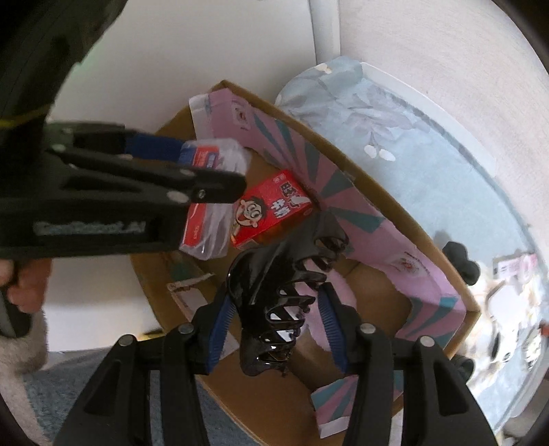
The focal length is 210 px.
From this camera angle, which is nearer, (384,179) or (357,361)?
(357,361)

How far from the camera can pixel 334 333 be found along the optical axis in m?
0.082

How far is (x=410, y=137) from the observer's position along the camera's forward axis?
0.811ft

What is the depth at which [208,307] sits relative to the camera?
0.090 meters

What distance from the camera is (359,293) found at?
206 mm

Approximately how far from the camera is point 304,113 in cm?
28.2

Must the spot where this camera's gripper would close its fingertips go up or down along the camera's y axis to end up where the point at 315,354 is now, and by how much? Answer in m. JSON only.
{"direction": "down", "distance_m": 0.094}

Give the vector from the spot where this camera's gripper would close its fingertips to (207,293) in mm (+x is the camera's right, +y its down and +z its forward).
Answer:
(-73, 32, 89)

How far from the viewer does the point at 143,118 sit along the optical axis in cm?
21.2

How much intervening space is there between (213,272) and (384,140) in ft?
0.960

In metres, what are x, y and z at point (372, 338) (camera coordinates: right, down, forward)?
(0.038, 0.041, 0.066)

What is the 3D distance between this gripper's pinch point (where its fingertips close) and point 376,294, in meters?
0.136

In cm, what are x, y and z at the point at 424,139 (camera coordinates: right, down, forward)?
(23.2, -14.0, 24.1)

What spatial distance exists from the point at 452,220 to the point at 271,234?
0.793ft

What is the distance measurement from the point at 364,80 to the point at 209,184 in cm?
35.0

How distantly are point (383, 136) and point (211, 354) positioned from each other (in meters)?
0.322

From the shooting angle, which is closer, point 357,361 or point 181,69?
point 357,361

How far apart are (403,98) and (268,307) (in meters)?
0.348

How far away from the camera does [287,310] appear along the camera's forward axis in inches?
4.10

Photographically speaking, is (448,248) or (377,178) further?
(377,178)

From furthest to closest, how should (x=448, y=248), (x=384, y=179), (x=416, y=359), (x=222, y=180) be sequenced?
(x=384, y=179) → (x=448, y=248) → (x=222, y=180) → (x=416, y=359)

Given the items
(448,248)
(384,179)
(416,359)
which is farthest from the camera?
(384,179)

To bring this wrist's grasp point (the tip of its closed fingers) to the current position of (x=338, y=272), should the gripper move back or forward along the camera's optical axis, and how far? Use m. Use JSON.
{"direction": "forward", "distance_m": 0.087}

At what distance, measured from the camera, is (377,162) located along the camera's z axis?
0.251 m

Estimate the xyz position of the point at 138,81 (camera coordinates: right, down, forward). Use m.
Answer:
(-0.160, -0.179, 0.167)

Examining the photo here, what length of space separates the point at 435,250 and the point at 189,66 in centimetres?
32.7

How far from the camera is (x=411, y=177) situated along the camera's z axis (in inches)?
9.30
